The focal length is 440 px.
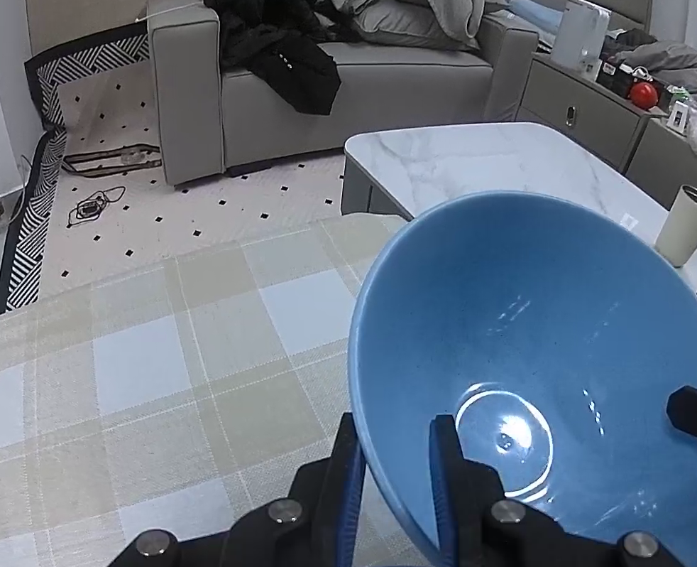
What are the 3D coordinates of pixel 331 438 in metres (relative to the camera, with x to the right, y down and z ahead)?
(-0.016, 0.123, 0.333)

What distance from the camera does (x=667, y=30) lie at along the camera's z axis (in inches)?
104.40

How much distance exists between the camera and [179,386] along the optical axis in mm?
357

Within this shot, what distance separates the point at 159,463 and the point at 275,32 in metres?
1.421

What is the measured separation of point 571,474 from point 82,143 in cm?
233.0

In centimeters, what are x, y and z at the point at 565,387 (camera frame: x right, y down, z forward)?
(12.8, 6.1, 23.0)

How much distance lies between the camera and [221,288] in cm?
44.8

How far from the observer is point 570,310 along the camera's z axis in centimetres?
23.3

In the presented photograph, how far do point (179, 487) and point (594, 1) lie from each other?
12.087 feet

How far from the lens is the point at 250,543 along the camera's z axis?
2.67 inches

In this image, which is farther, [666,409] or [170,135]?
[170,135]

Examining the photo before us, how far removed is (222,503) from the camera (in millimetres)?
285

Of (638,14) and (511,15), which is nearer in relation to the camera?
(511,15)

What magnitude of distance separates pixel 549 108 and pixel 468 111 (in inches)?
17.51

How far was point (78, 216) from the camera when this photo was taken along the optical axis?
4.592ft

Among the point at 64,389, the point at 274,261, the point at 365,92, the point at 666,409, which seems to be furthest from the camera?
the point at 365,92

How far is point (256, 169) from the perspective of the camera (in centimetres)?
164.4
